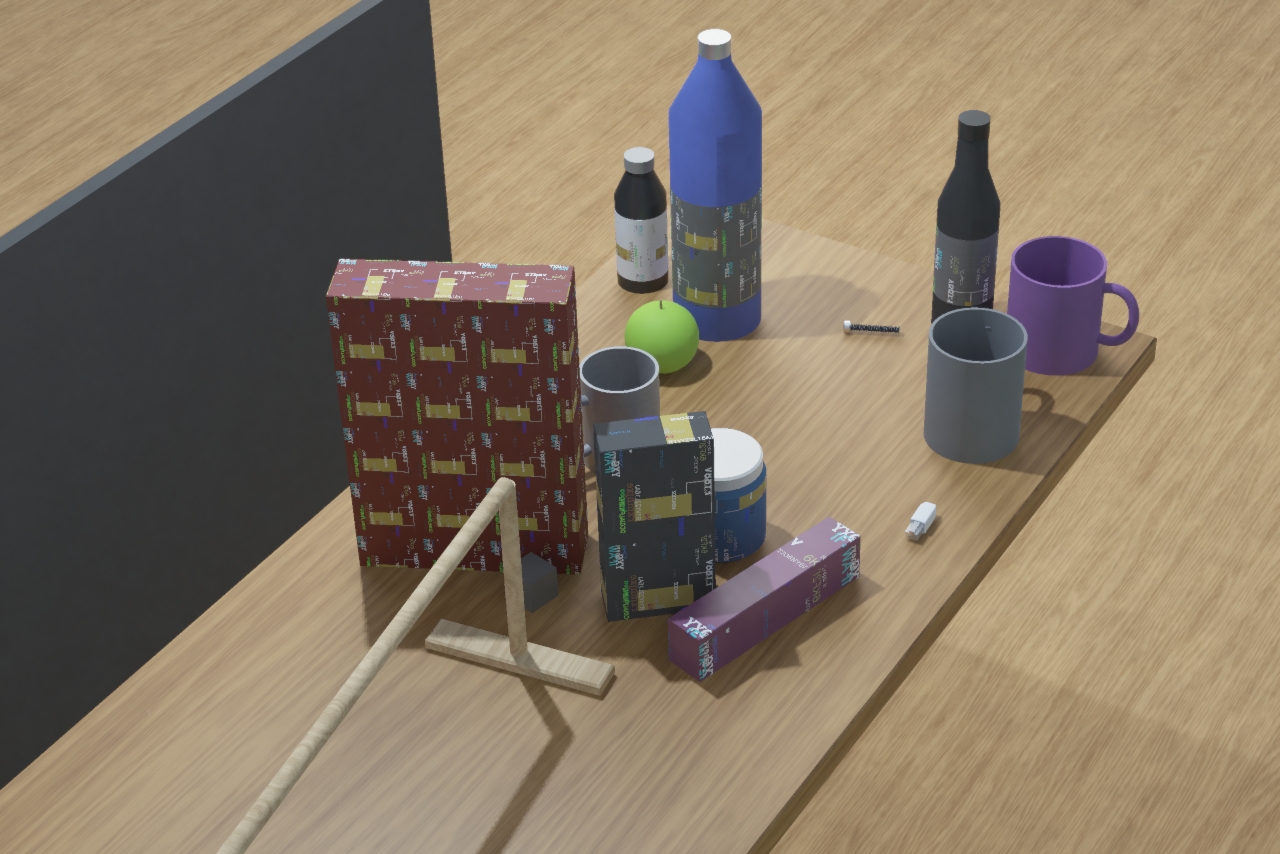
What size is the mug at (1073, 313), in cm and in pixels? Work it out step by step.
Actual size ≈ 12.9 cm
Endpoints: (1049, 236), (1090, 364)
Apparent size = √((1090 − 1049)² + (364 − 236)²) = 134 px
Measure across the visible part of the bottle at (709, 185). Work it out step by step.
Actual size ≈ 8.6 cm
Endpoints: (670, 185), (761, 185)
Apparent size = 761 − 670 = 91 px
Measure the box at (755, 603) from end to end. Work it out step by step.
Actual size ≈ 20.0 cm
Endpoints: (669, 659), (860, 536)
Apparent size = √((860 − 669)² + (659 − 536)²) = 227 px
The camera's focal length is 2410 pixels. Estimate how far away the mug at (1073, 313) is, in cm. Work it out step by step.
Depth = focal length × actual size ÷ apparent size = 2410 × 12.9 ÷ 134 = 232.0 cm
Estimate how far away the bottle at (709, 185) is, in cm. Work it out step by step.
Depth = focal length × actual size ÷ apparent size = 2410 × 8.6 ÷ 91 = 227.8 cm
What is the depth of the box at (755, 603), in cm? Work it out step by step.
Depth = focal length × actual size ÷ apparent size = 2410 × 20.0 ÷ 227 = 212.3 cm
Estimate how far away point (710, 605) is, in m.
1.984
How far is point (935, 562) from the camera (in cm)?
209.3
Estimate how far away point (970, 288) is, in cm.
232.6
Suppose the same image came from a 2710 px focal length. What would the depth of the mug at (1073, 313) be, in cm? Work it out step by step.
Depth = focal length × actual size ÷ apparent size = 2710 × 12.9 ÷ 134 = 260.9 cm
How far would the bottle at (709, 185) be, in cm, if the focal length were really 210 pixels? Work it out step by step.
Depth = focal length × actual size ÷ apparent size = 210 × 8.6 ÷ 91 = 19.8 cm
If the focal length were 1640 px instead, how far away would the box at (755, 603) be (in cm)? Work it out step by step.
Depth = focal length × actual size ÷ apparent size = 1640 × 20.0 ÷ 227 = 144.5 cm
